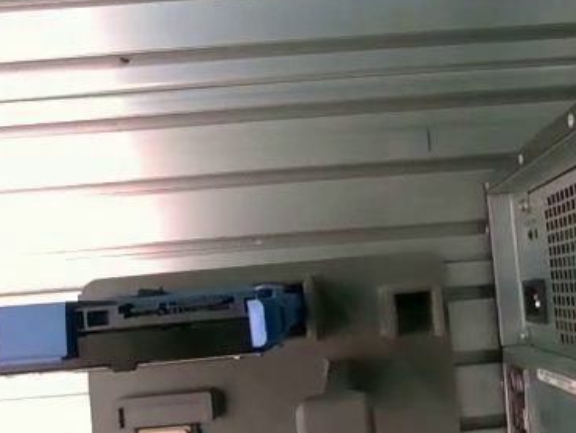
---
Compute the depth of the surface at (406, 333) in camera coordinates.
0.346 metres
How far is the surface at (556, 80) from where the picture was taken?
0.375 metres
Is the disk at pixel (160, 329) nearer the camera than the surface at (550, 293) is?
yes
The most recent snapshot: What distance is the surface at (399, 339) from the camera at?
0.359 metres
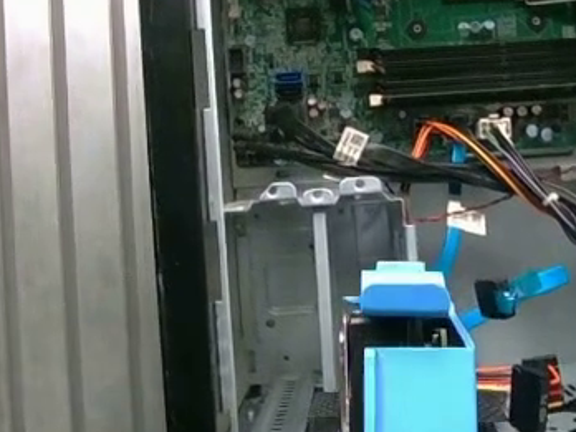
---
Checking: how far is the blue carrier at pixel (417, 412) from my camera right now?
0.114 metres
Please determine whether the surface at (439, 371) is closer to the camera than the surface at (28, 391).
yes
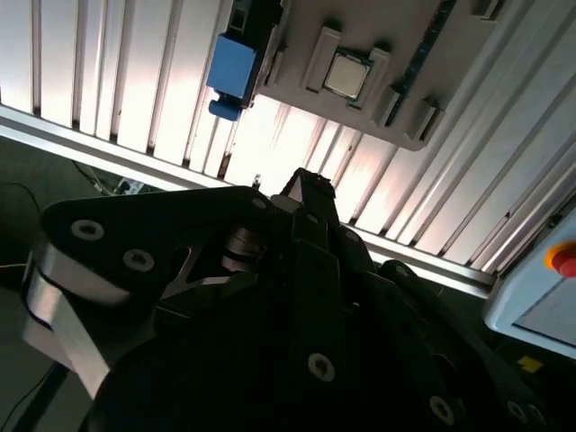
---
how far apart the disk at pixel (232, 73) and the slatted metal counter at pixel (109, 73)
0.222 metres
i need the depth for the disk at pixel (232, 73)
0.185 metres
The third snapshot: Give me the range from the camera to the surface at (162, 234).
0.082 metres
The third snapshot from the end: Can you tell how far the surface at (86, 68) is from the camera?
0.406 metres
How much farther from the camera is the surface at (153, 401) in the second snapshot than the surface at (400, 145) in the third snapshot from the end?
0.069 metres
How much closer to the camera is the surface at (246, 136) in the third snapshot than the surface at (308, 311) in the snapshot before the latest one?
0.059 metres
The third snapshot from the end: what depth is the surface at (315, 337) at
0.328 metres
